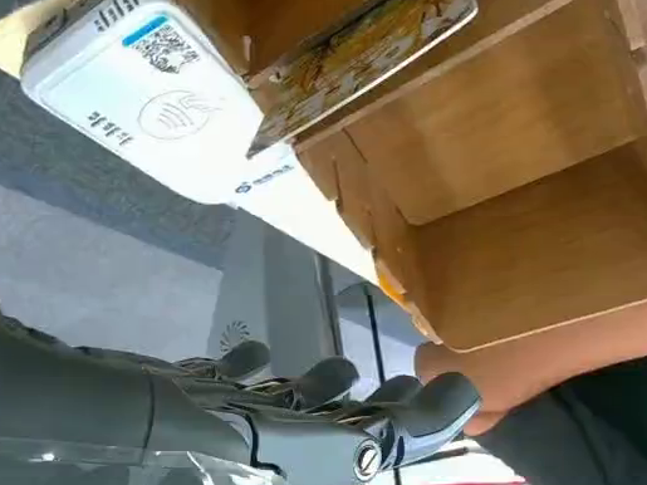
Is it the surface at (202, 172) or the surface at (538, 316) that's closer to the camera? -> the surface at (538, 316)
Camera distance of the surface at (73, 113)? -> about 23 centimetres
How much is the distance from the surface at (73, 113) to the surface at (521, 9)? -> about 18 centimetres
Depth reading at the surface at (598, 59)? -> about 21 centimetres
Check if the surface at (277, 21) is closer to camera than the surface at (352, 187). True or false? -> true
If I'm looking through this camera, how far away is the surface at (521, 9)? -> about 15 centimetres
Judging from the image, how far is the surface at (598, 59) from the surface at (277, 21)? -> about 12 centimetres
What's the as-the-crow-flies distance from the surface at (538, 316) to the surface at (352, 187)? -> about 10 centimetres
